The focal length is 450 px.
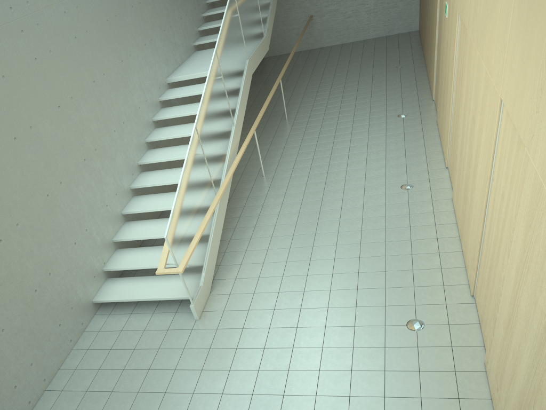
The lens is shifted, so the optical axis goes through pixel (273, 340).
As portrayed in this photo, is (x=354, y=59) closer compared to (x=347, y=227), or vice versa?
(x=347, y=227)

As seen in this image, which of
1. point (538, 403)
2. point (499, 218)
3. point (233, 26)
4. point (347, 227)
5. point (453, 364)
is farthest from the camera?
point (233, 26)

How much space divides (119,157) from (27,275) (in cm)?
266

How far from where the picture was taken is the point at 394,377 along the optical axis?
436cm

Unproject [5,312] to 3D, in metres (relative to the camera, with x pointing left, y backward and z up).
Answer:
(2.76, -4.67, 0.29)

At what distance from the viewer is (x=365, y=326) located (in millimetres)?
4931

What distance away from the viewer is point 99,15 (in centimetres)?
626

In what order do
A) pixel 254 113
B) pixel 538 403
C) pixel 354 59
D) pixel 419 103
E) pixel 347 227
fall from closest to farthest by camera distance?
pixel 538 403
pixel 347 227
pixel 419 103
pixel 254 113
pixel 354 59

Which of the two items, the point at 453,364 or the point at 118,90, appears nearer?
the point at 453,364

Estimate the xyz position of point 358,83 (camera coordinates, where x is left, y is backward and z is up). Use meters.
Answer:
(-2.03, -10.80, 6.12)

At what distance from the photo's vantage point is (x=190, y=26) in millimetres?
9093

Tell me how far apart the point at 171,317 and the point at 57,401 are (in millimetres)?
1628

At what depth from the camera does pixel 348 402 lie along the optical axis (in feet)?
14.0

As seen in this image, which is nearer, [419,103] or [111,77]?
[111,77]

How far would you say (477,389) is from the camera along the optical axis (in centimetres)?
409

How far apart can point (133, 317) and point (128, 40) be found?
445cm

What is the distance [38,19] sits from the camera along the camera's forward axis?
203 inches

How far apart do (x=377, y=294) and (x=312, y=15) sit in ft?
39.6

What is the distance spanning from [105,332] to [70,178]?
1963mm

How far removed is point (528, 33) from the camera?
9.19 ft

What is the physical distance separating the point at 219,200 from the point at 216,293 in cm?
138

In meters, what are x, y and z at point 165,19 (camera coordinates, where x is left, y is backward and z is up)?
(1.93, -8.08, 5.72)

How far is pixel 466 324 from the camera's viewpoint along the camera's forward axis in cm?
468
